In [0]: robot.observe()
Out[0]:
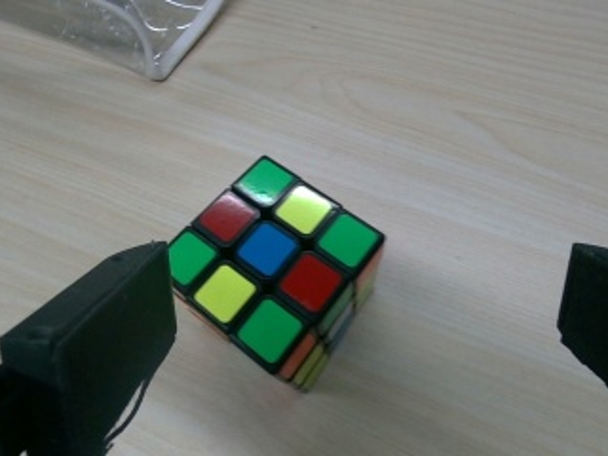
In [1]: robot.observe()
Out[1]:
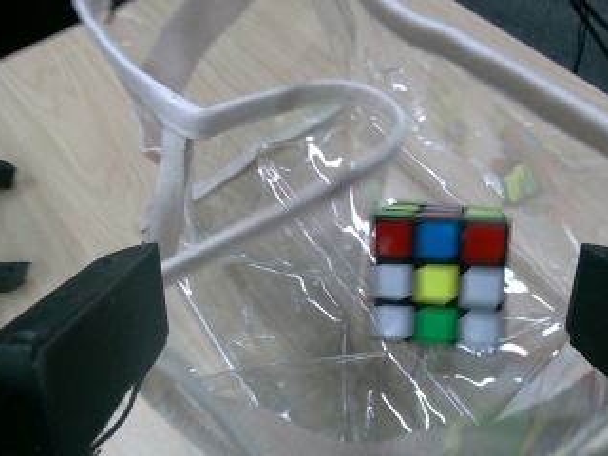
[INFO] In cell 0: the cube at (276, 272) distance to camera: 12.8 cm
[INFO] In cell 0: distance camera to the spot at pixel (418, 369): 16.5 cm
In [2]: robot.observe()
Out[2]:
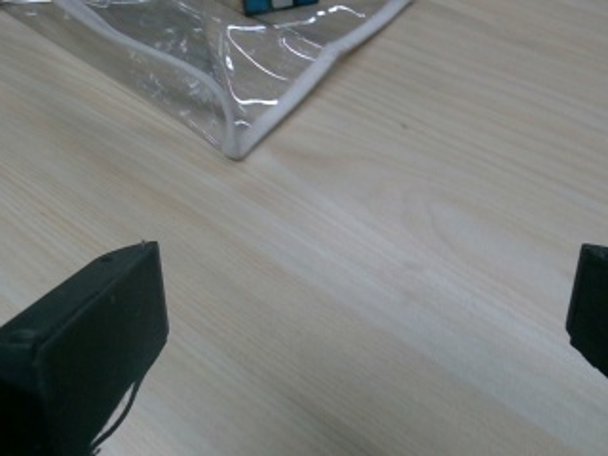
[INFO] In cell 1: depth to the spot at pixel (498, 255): 16.1 cm
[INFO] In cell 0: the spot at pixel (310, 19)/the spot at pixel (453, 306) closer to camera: The spot at pixel (453, 306)
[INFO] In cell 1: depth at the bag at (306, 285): 26.6 cm
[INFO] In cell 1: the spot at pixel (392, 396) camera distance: 23.1 cm
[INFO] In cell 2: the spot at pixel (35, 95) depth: 26.1 cm
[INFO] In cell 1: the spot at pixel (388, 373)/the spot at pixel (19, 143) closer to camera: The spot at pixel (388, 373)
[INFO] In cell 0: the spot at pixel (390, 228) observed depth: 19.7 cm
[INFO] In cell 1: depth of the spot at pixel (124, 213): 30.6 cm
